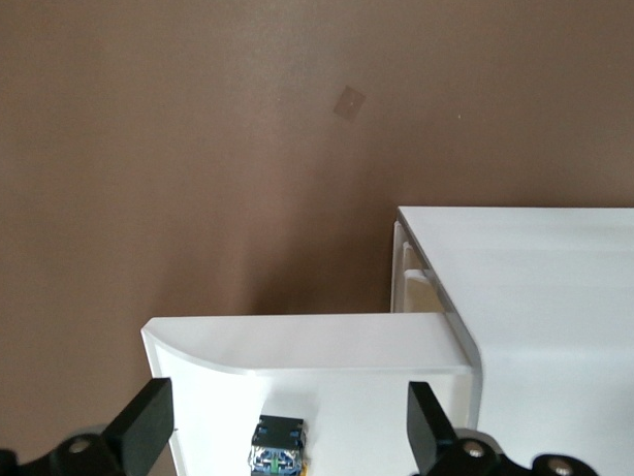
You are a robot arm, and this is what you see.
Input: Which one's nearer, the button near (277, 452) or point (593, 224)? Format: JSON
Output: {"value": "button near (277, 452)"}
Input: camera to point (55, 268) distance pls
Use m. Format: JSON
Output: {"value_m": 0.480}
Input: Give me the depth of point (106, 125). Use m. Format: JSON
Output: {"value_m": 0.426}
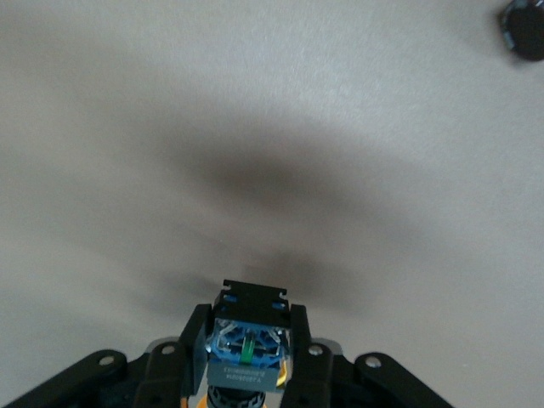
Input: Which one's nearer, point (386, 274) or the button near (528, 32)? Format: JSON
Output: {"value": "button near (528, 32)"}
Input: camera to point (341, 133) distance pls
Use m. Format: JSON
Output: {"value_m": 0.175}
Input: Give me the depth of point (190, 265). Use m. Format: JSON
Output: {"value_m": 0.203}
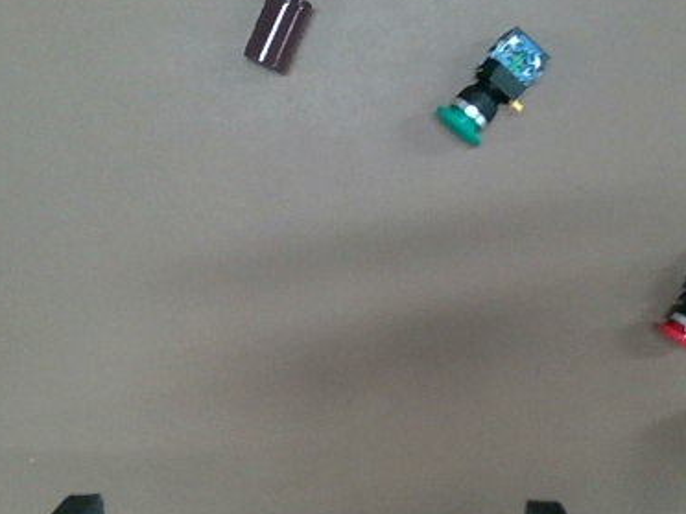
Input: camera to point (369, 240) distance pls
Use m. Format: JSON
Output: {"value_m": 0.526}
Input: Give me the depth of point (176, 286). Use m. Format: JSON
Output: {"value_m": 0.537}
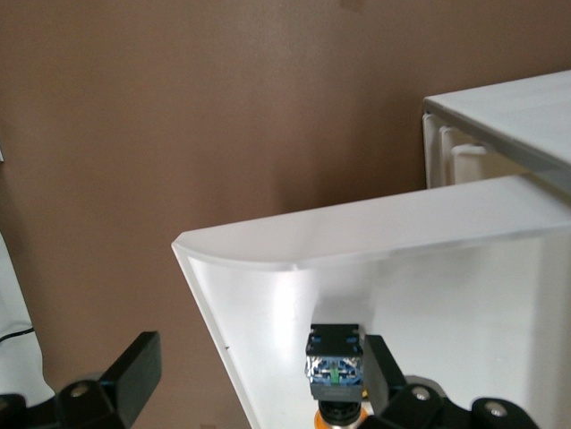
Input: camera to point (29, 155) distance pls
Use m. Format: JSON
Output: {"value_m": 0.436}
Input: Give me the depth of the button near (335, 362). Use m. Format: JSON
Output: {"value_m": 0.212}
